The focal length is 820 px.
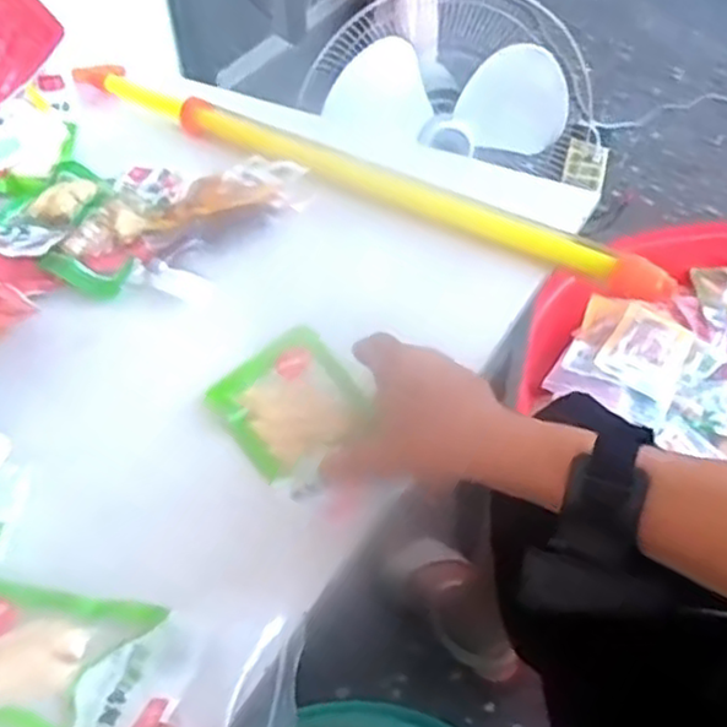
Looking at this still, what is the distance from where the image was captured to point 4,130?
72.4 cm

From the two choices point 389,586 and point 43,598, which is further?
point 389,586

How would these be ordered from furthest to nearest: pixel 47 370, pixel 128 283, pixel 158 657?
pixel 128 283, pixel 47 370, pixel 158 657

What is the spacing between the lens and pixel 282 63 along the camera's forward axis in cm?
165.1

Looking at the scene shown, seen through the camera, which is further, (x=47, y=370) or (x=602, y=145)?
(x=602, y=145)

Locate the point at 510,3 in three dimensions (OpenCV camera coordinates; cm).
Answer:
(19.2, -46.3, 110.4)

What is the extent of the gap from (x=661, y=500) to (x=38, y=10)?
63.5cm

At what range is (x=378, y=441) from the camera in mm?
451

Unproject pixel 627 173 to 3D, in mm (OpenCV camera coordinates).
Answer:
(481, -343, 1517)

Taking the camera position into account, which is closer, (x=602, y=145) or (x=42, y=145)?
(x=42, y=145)

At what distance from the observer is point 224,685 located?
1.271ft

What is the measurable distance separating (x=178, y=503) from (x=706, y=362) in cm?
73.7

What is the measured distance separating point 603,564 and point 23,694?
29.2 cm

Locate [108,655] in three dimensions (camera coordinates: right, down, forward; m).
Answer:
(-0.130, 0.150, 0.412)

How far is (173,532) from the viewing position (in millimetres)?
468

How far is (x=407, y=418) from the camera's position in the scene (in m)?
0.446

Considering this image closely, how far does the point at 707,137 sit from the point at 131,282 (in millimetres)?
1338

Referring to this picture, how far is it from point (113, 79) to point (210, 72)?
27.01 inches

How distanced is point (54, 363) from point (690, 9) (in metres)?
1.868

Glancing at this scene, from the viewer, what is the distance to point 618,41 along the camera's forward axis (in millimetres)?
1888

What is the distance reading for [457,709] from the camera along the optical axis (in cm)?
86.0

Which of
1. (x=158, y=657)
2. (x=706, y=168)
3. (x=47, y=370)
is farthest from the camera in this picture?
(x=706, y=168)

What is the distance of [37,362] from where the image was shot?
566mm
